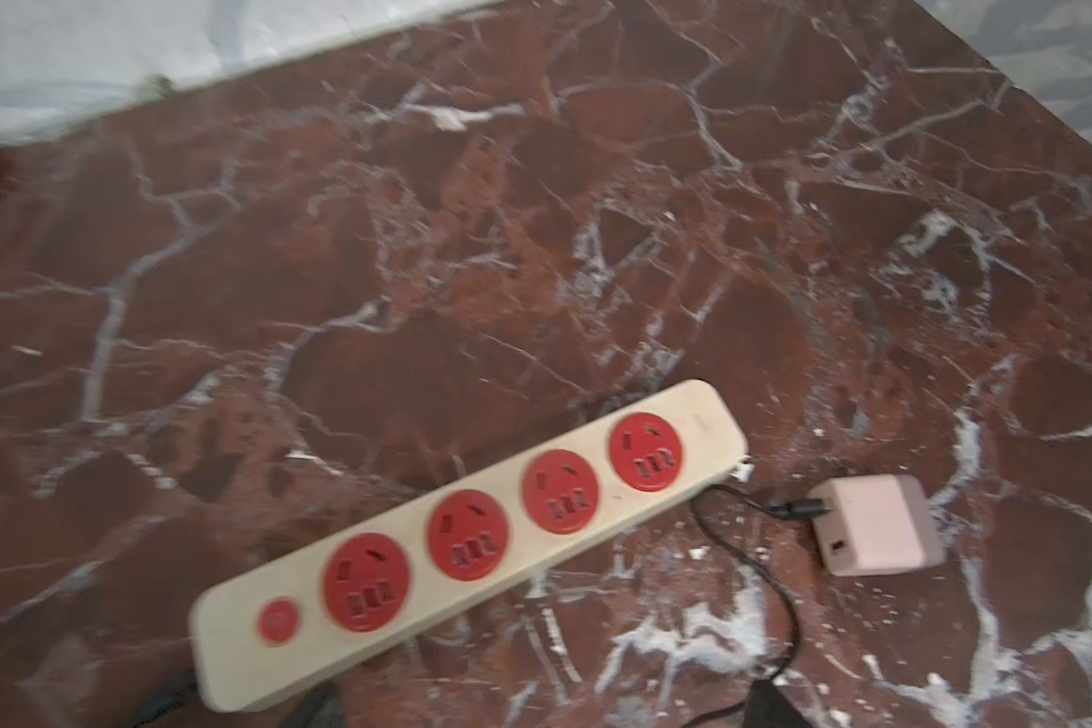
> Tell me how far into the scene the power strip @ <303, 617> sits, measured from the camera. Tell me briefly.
From where the picture was taken, the power strip @ <303, 617> is about 21.8 cm away.
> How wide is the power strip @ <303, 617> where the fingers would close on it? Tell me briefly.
Measured across, the power strip @ <303, 617> comes to 4.9 cm.
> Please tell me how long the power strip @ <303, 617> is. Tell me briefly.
The real-world length of the power strip @ <303, 617> comes to approximately 25.0 cm.
